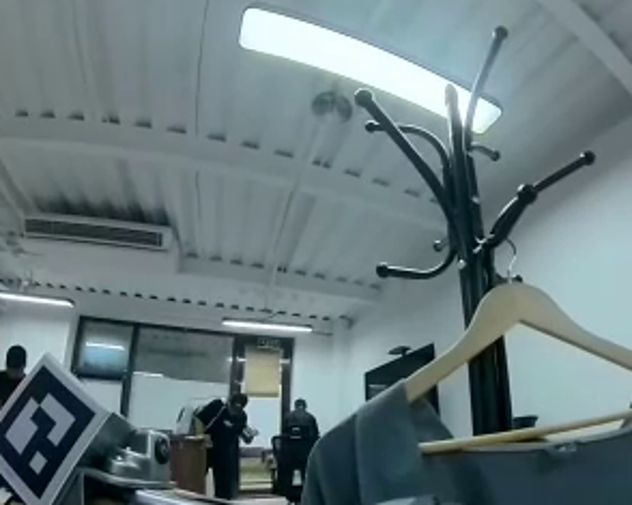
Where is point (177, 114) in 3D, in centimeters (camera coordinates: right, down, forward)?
(-90.8, -88.8, 217.6)

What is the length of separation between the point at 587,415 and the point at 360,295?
308.6cm

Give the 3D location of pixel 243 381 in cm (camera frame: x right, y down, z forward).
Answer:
(-101.9, 163.4, 421.2)

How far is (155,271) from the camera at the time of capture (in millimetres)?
3514

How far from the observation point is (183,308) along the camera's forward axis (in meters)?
4.75

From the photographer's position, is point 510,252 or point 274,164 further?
point 274,164

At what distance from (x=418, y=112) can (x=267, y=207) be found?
1497 millimetres

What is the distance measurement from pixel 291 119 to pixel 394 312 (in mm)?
2256

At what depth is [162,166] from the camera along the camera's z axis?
2609 mm

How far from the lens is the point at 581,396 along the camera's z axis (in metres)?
1.11

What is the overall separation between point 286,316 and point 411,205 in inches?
107.32

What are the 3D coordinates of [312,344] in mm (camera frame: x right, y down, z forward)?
(-79, 1219, 4343)

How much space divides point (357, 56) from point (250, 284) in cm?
301.2

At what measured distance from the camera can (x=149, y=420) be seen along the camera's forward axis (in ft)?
13.54

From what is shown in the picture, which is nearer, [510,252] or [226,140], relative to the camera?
[510,252]

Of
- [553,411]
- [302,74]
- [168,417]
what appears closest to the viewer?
[553,411]

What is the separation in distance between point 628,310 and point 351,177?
6.591ft

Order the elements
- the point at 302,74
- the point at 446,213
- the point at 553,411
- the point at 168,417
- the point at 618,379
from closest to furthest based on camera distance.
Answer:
the point at 446,213 → the point at 618,379 → the point at 553,411 → the point at 302,74 → the point at 168,417

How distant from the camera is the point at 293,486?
2.82 metres

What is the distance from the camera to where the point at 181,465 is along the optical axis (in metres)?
2.03

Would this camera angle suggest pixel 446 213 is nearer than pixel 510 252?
Yes

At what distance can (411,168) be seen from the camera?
2332 mm

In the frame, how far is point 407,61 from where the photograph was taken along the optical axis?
1259mm
